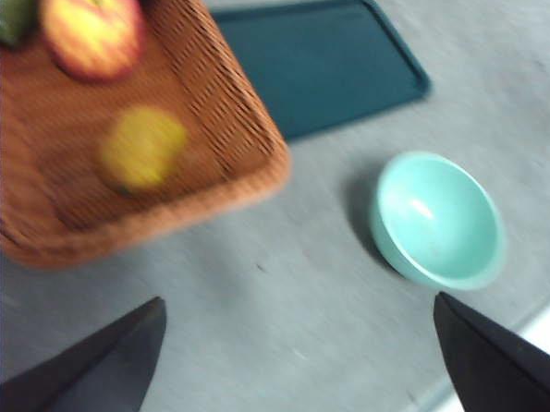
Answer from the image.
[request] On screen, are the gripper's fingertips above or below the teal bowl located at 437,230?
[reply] Below
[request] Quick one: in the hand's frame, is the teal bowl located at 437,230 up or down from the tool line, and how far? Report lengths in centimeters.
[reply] Down by 9.6 cm
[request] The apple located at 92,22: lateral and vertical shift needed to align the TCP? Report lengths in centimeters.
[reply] Left by 14.8 cm, then up by 8.8 cm
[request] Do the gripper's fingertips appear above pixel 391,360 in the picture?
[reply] Yes
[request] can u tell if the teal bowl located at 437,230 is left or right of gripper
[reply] Right
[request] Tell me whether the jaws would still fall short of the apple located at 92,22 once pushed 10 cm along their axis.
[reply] Yes
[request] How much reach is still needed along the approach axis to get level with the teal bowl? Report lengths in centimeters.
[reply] 27.3 cm
